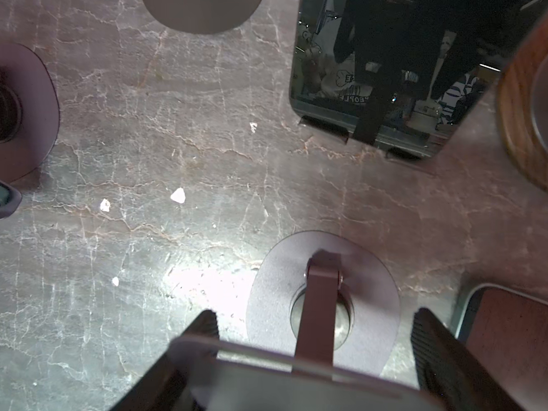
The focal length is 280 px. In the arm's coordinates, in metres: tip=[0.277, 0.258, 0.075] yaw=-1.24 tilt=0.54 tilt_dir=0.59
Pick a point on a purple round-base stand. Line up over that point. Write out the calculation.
Purple round-base stand: at (275, 270)
Spot straight below the gripper: (322, 281)
Gap right in the picture ~ -0.028 m
Gap up in the picture ~ -0.001 m
Picture right, in the arm's axes = (cos(yaw), sin(yaw)) = (cos(-1.24), sin(-1.24)) = (0.325, -0.946)
Picture up, in the arm's axes = (-sin(yaw), cos(yaw)) = (0.946, 0.325)
Move = gap right * picture right + gap up * picture up = -0.028 * (0.325, -0.946) + (-0.001) * (0.946, 0.325) = (-0.010, 0.026) m
New position = tip + move = (0.277, 0.258) + (-0.010, 0.026) = (0.267, 0.284) m
Length of the move = sqrt((-0.010)**2 + 0.026**2) = 0.028 m
Lined up to begin with (within 0.02 m)? 0.028 >= 0.02, so no
